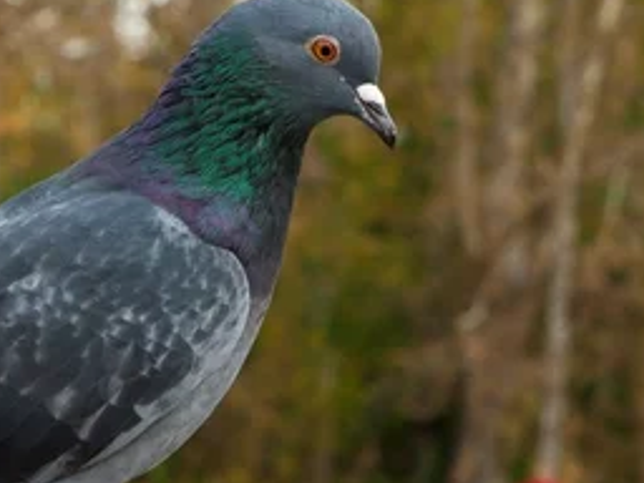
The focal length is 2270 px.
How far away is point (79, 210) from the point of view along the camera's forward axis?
2975 millimetres

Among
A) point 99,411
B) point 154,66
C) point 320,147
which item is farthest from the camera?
point 320,147

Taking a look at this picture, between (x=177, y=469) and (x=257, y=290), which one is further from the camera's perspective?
(x=177, y=469)

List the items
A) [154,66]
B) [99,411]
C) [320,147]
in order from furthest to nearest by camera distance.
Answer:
[320,147]
[154,66]
[99,411]

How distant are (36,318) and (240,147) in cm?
43

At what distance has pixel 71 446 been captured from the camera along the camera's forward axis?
274 cm

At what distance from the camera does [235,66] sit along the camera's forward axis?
3102mm

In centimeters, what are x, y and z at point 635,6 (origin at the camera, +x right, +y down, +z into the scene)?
(327, -246, 2416)

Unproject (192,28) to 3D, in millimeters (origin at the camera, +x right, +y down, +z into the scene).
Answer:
(-1291, -2118, 22669)

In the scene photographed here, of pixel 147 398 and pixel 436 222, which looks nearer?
pixel 147 398

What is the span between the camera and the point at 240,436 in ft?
89.4

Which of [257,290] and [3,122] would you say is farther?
[3,122]

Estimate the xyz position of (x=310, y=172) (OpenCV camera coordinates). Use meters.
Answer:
(-0.12, -0.74, 24.45)

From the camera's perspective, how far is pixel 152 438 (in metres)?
2.89

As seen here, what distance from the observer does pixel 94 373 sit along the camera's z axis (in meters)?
2.79

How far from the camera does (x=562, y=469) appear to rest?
24.9 m

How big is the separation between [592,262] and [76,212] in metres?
21.3

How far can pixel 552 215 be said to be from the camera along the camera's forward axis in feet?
82.9

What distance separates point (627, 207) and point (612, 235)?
1478mm

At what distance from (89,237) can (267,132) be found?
1.06ft

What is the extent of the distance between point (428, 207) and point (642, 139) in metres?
2.87

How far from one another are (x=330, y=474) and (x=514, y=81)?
22.6 feet

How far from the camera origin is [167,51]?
2319 centimetres
